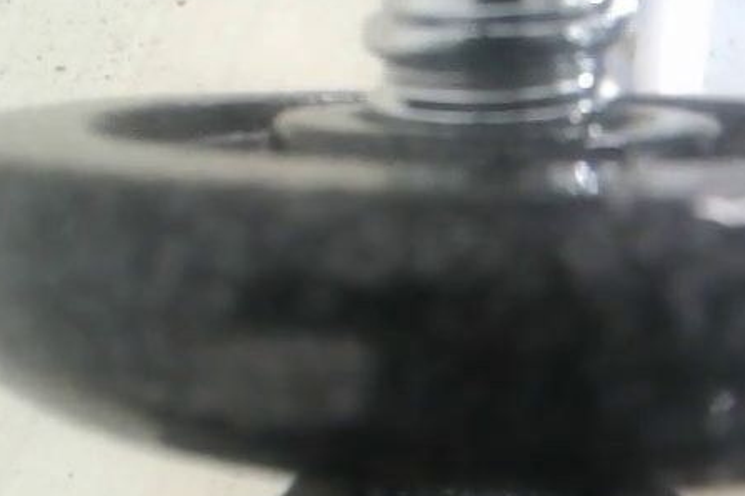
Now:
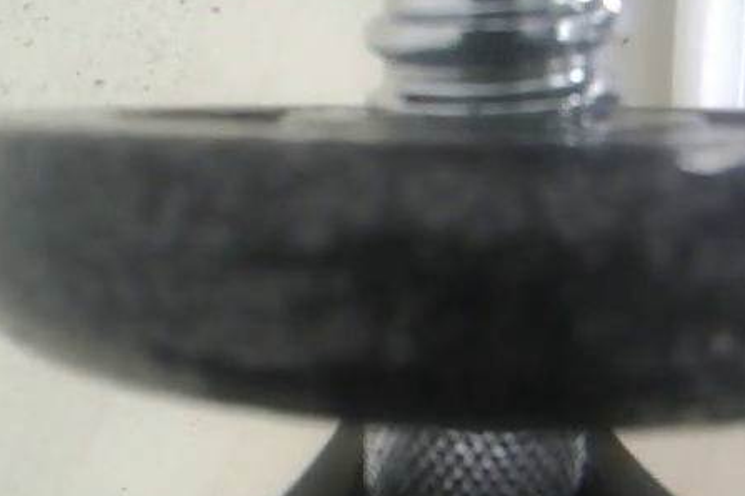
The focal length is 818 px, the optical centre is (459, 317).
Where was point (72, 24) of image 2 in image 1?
[35, 8]
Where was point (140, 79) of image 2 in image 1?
[103, 67]
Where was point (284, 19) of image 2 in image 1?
[250, 15]
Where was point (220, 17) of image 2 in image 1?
[186, 10]
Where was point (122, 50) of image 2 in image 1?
[85, 38]
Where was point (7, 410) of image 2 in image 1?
out of view
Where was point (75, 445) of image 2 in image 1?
[24, 430]
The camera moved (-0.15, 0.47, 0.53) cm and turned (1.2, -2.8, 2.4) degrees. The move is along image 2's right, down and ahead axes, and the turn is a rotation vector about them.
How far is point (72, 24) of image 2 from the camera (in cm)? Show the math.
Match in image 1: (35, 8)
Lens distortion: small
Corrected for the turn = (35, 8) rotated by (-1.2, 2.8, -2.4) degrees = (76, 51)
Shift in y = 51 − 24 = 27 px
Pixels from centre = 51 − 317 = -266 px
Depth = (focal length × move down − pixels from centre × move ahead) / shift = (818 × 0.47 − (-266) × 0.53) / 27 = (384.46 − (-140.98)) / 27 = 525.44 / 27 = 19.5 cm
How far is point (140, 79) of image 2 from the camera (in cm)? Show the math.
Match in image 1: (103, 67)
Lens distortion: small
Corrected for the turn = (103, 67) rotated by (-1.2, 2.8, -2.4) degrees = (142, 104)
Shift in y = 104 − 79 = 25 px
Pixels from centre = 104 − 317 = -213 px
Depth = (focal length × move down − pixels from centre × move ahead) / shift = (818 × 0.47 − (-213) × 0.53) / 25 = (384.46 − (-112.89)) / 25 = 497.35 / 25 = 19.9 cm
